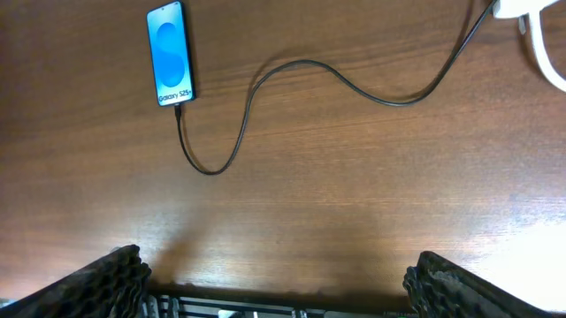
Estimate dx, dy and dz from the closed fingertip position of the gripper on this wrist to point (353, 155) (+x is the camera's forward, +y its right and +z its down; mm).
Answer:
(291, 98, -38)

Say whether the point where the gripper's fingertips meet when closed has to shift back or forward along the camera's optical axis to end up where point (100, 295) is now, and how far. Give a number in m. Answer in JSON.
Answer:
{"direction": "back", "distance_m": 0.021}

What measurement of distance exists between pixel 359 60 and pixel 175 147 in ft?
1.058

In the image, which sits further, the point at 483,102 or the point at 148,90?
the point at 148,90

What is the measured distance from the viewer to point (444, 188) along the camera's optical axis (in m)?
0.350

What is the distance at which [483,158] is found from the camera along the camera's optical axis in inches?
13.12

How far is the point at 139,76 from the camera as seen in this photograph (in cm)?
50.1

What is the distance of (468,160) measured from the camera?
339 millimetres

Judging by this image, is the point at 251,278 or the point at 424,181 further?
the point at 251,278

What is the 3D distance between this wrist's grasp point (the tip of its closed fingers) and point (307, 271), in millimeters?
355

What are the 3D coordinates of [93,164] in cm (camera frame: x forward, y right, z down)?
(55.9, -36.7, 1.3)

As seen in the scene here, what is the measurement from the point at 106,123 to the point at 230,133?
0.878 feet

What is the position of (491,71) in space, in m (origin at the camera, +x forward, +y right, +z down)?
(0.324, 0.240, -0.099)

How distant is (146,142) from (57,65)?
0.898ft

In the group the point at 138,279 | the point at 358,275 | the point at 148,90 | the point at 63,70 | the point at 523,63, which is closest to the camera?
the point at 138,279

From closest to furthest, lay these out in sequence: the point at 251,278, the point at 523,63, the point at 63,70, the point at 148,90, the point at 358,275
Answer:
the point at 523,63 < the point at 358,275 < the point at 251,278 < the point at 148,90 < the point at 63,70

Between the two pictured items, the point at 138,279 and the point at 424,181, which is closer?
the point at 138,279

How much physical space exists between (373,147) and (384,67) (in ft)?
0.334

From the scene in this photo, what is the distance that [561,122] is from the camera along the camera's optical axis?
0.306 meters

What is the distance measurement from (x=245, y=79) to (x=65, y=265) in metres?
0.572

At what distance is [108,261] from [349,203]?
34.6cm

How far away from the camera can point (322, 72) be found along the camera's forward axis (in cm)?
39.0

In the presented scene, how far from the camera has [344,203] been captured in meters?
0.394

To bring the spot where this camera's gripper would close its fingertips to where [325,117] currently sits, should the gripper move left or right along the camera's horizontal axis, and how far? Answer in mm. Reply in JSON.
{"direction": "right", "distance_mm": 62}

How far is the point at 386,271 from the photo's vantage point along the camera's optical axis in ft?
1.254

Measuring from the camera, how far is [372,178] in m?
0.379

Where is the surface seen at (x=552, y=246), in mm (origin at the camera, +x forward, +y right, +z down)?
(318, 303, 99)
